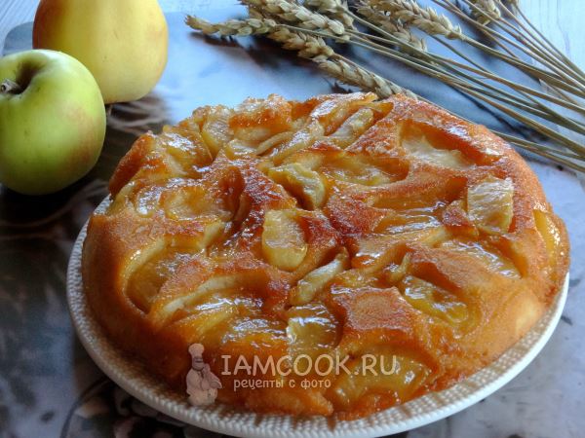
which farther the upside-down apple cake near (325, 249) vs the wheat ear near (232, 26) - the wheat ear
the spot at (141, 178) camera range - 22 inches
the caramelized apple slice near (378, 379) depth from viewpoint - 18 inches
